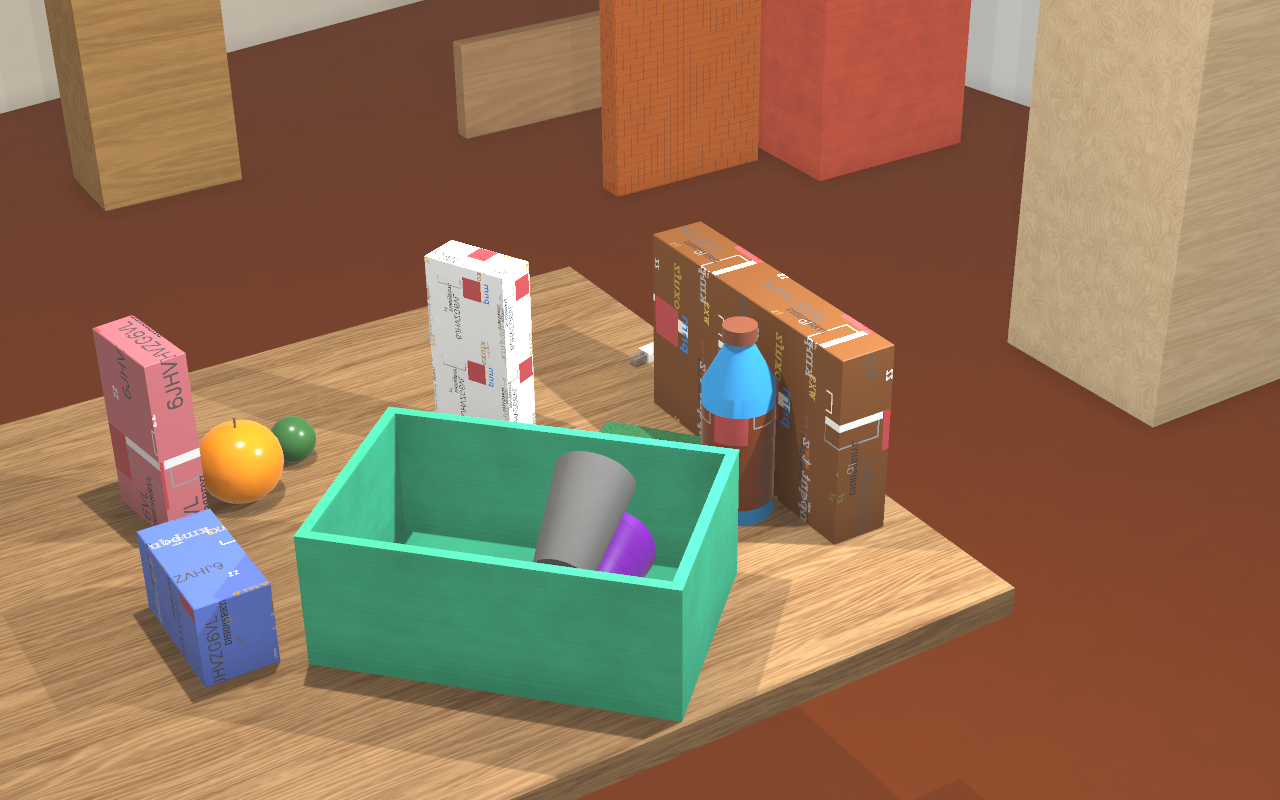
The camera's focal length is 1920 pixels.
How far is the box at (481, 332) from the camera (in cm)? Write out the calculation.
Physical span ≈ 9.6 cm
Opposite edges: (430, 335), (531, 330)
Span in pixels = √((531 − 430)² + (335 − 330)²) = 101 px
Depth = focal length × physical span ÷ span in pixels = 1920 × 9.6 ÷ 101 = 182.5 cm
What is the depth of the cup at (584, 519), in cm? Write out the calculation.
Physical span ≈ 9.3 cm
Opposite edges: (574, 567), (600, 455)
Span in pixels = √((600 − 574)² + (567 − 455)²) = 115 px
Depth = focal length × physical span ÷ span in pixels = 1920 × 9.3 ÷ 115 = 155.3 cm
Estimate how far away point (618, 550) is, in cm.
151.8
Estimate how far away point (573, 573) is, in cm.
139.6
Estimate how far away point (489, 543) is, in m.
1.639
